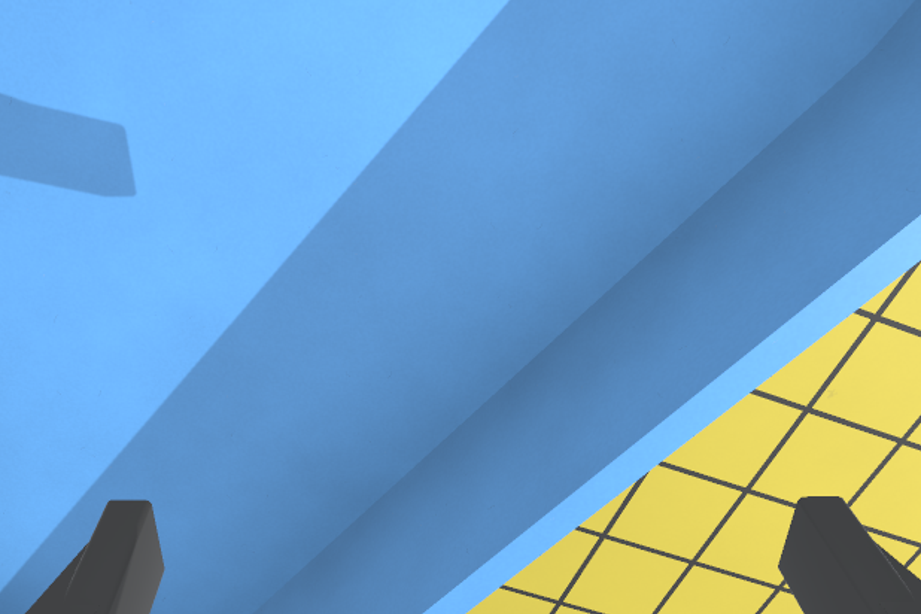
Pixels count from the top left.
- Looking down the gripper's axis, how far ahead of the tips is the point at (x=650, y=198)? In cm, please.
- 8.1 cm
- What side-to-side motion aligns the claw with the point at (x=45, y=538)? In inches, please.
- Left by 4.3 in
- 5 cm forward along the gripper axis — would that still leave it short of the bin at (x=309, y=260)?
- Yep
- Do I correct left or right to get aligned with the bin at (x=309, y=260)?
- Left
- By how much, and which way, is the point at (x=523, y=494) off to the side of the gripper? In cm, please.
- Right by 1.6 cm
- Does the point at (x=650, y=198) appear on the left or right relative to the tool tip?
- Right
